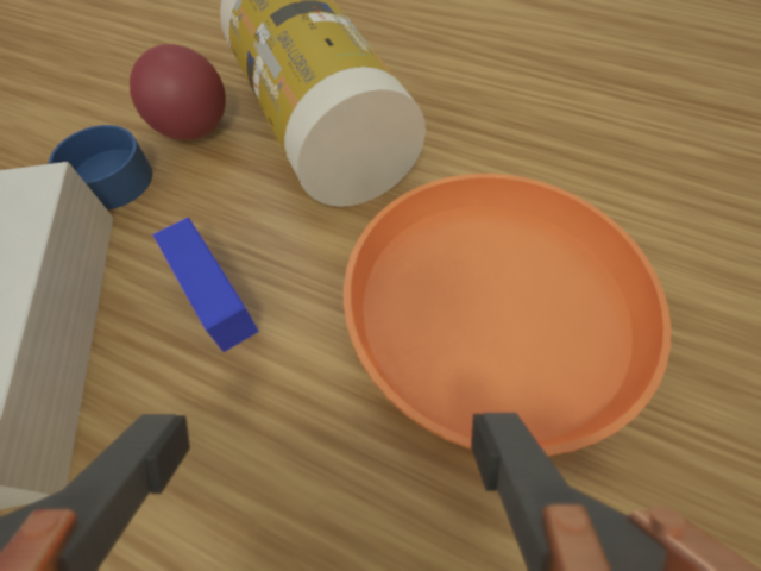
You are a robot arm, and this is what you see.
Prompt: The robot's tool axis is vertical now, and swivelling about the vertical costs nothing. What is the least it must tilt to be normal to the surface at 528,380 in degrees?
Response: 0

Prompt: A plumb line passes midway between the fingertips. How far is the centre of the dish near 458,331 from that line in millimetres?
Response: 80

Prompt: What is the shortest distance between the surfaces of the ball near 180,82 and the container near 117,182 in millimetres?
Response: 8

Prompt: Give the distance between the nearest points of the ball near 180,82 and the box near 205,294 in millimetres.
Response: 58

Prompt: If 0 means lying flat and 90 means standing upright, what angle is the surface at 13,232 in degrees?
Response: 0

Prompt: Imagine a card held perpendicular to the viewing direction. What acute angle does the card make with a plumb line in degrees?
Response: 59

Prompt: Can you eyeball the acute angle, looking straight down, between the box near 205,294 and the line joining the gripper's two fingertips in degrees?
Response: 55

